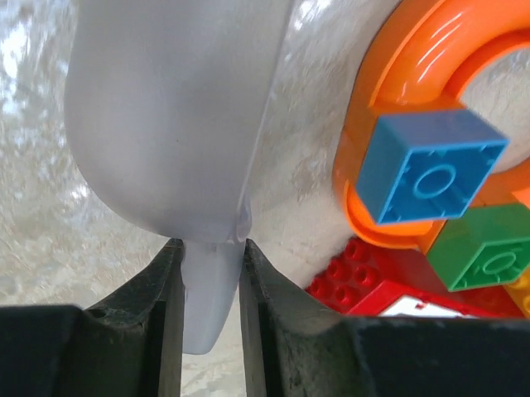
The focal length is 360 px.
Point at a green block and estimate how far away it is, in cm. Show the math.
Position in the image: (489, 244)
Edges: (447, 286), (524, 205)
Span in pixels = sqrt((524 - 447)**2 + (286 - 205)**2) = 112 px
True span ~ 4.5 cm
Depth = focal length * true span / span in pixels = 360 * 4.5 / 112 = 14.5 cm
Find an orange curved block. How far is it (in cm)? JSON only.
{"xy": [442, 37], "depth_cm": 10.4}
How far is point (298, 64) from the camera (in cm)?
11.9
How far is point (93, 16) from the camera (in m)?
0.101
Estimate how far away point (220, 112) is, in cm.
12.0
